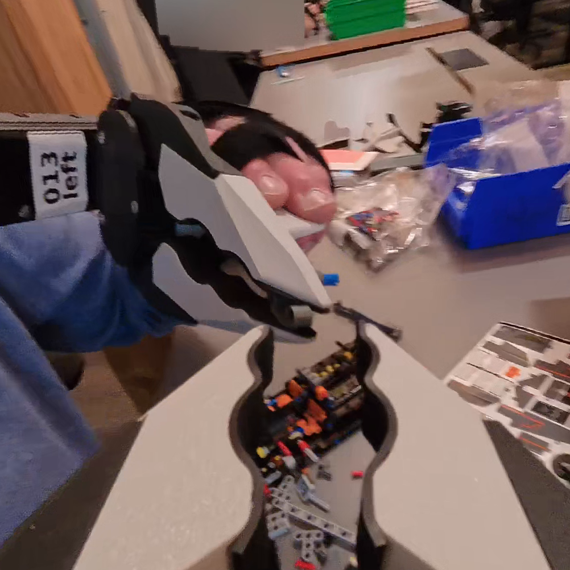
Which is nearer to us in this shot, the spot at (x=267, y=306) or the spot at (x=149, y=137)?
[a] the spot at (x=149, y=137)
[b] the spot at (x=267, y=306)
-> b
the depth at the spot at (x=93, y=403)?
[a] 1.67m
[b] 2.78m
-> a
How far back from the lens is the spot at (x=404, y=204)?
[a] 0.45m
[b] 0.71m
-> b
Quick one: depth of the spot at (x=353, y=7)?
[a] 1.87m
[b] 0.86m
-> a
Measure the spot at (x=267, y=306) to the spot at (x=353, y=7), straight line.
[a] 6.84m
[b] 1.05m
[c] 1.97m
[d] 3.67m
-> c
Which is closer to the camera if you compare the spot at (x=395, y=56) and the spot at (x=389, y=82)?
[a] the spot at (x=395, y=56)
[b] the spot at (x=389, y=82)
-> b
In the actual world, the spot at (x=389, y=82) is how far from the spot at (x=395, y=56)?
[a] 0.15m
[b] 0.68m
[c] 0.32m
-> c
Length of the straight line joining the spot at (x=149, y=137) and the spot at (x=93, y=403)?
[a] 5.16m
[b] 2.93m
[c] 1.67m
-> c
